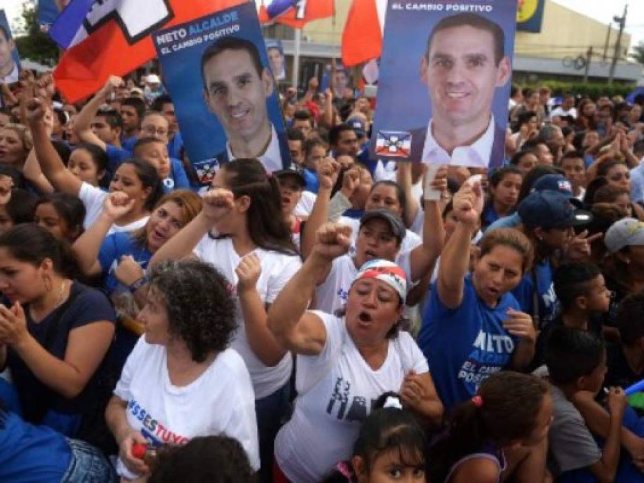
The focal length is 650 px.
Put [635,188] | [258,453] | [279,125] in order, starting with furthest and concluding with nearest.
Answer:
[635,188], [279,125], [258,453]

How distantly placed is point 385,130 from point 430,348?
4.21 feet

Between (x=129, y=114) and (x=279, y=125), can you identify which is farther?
(x=129, y=114)

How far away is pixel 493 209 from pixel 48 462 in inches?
157

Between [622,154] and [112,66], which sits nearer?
[112,66]

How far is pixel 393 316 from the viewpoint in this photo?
8.25 feet

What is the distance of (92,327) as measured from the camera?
2.55 metres

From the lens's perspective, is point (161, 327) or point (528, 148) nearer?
point (161, 327)

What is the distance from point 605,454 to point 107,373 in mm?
2091

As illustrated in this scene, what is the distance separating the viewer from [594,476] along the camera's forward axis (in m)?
2.67

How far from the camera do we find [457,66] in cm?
345

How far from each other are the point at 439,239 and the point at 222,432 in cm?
169

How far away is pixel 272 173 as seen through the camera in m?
4.07

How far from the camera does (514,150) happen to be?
8.56 m

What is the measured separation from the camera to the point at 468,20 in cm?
342

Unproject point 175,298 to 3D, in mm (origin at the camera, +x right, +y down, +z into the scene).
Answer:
(-507, 198, 2254)

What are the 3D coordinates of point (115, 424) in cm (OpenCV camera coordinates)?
(-74, 65, 232)

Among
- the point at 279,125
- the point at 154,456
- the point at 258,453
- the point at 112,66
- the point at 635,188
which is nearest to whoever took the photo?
the point at 154,456

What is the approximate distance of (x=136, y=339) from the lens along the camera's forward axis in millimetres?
2994

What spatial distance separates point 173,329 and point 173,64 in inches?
91.9

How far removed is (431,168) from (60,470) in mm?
2243

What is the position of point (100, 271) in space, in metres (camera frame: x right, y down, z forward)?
(-1.14, 0.15, 3.37)

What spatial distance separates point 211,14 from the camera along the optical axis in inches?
156
